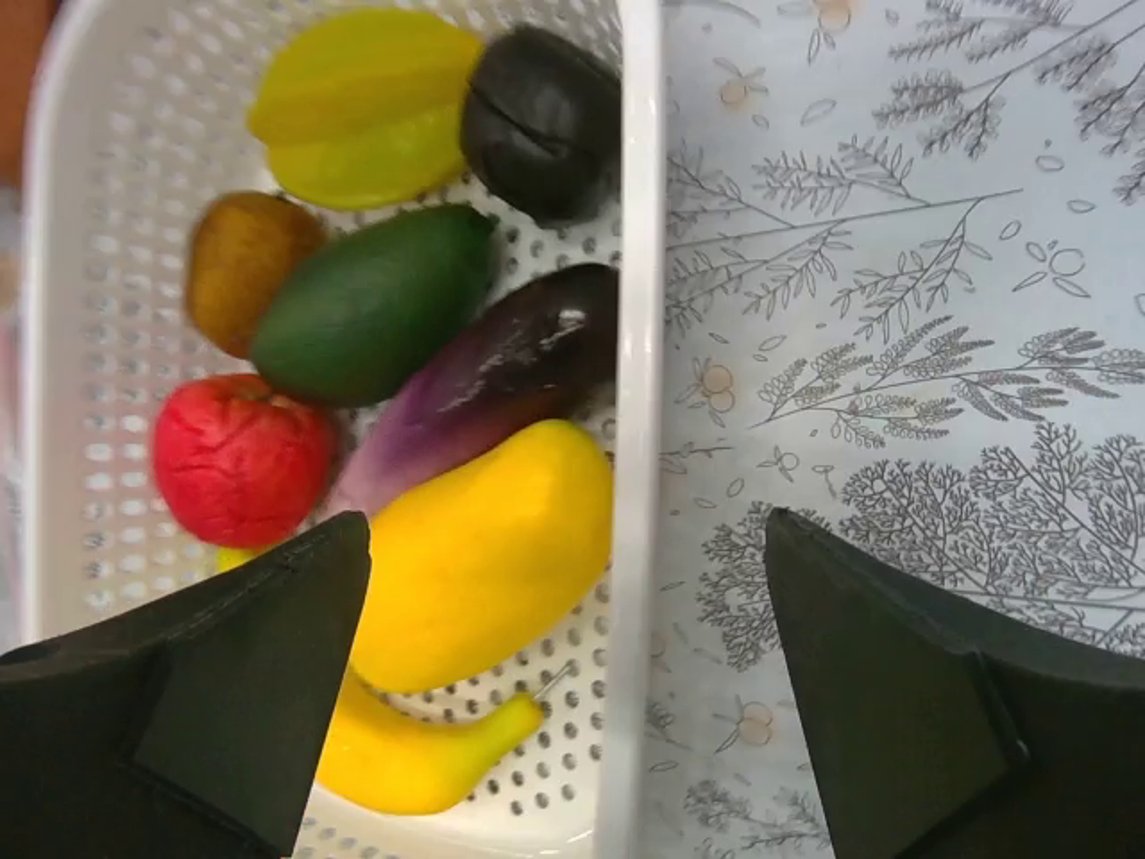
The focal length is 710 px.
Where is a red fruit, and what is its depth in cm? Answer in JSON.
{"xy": [244, 455], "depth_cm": 25.1}
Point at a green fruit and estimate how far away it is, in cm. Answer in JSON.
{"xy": [387, 294], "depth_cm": 23.2}
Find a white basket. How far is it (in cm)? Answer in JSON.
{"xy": [149, 81], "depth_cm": 26.1}
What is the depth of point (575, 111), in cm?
20.5
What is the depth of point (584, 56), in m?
0.211
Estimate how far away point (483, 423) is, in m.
0.231
